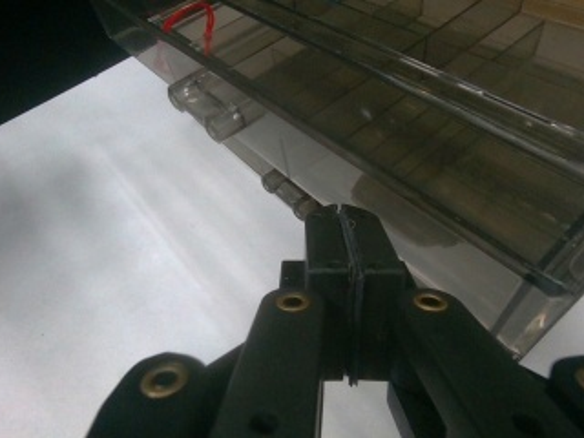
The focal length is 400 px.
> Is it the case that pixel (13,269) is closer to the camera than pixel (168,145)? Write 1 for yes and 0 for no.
1
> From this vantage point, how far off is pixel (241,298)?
0.186 metres
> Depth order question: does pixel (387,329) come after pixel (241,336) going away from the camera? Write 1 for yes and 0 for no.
0
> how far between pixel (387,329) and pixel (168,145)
0.224 metres
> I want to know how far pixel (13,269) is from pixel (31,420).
0.090 metres
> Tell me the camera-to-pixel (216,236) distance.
0.211 metres
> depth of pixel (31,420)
0.169 metres
